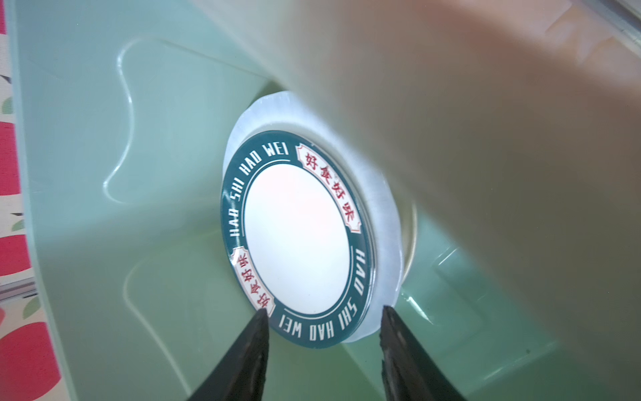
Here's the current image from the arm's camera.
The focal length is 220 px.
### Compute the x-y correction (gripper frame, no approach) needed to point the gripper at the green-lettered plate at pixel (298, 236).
Left: 2.1 cm and down: 2.6 cm.

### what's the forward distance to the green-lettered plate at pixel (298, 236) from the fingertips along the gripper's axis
Roughly 9.2 cm.

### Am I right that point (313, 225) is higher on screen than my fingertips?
Yes.

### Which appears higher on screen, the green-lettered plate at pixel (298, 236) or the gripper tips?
The green-lettered plate at pixel (298, 236).

